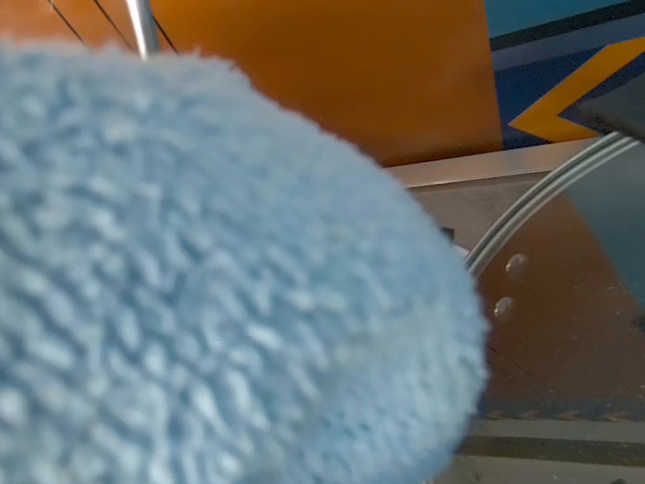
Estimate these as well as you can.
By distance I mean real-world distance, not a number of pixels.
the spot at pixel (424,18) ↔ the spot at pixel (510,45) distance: 2.2 inches.
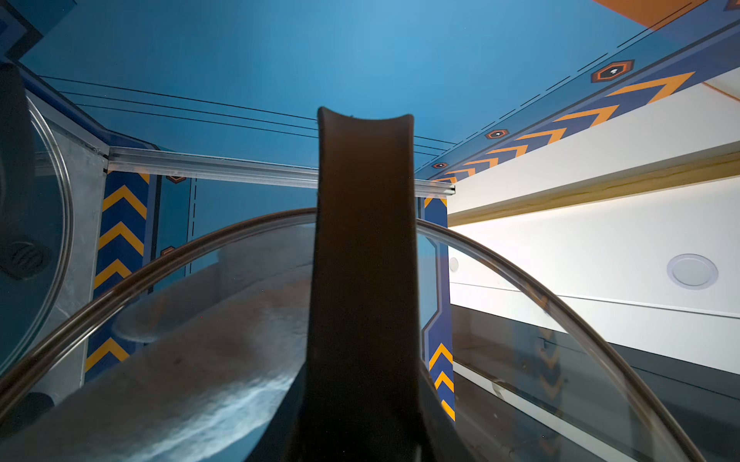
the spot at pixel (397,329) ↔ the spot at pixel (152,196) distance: 30.8 inches.
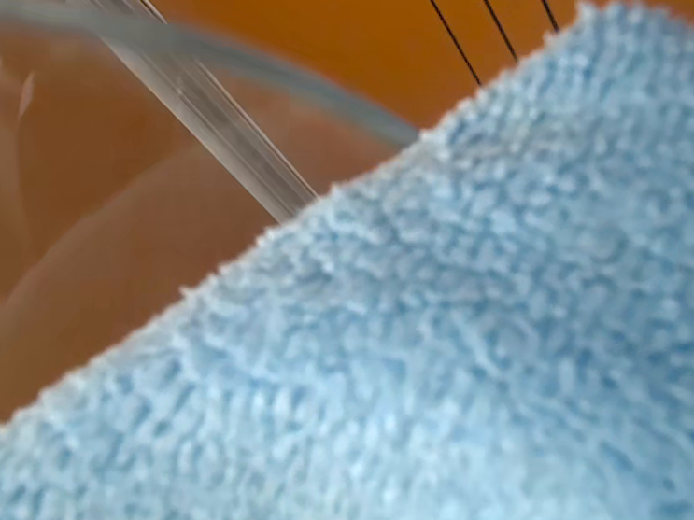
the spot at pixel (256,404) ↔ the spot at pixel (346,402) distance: 0.4 inches.
